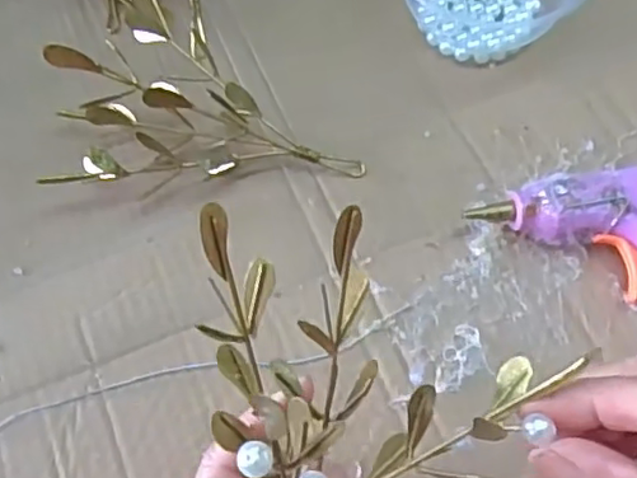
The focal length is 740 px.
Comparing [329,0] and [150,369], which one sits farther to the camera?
[329,0]

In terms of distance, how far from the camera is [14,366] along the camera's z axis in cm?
35.0

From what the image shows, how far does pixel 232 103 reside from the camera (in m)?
0.374

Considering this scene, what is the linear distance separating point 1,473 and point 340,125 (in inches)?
9.88

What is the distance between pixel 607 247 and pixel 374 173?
0.125 metres

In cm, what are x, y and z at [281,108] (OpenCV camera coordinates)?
(-2.2, -7.4, 42.8)

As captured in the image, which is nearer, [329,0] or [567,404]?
[567,404]

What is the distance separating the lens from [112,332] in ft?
1.173

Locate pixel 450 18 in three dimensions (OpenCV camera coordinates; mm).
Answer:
(77, -129, 447)

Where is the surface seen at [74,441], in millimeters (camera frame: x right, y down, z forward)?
(-114, 95, 338)

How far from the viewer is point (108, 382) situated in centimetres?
35.1

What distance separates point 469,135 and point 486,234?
0.206 feet

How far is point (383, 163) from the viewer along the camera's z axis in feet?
1.347

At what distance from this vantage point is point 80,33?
44.3 centimetres

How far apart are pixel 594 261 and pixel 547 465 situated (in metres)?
0.197

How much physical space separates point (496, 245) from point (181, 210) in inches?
6.50

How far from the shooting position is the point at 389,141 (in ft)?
1.371

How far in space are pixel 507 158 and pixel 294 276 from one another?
0.137 metres

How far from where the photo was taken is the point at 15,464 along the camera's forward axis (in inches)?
13.04

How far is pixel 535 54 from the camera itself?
17.84 inches

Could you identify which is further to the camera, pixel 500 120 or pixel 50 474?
pixel 500 120

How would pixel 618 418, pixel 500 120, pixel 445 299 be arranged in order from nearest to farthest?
pixel 618 418, pixel 445 299, pixel 500 120

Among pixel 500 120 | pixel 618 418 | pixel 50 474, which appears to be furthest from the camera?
pixel 500 120
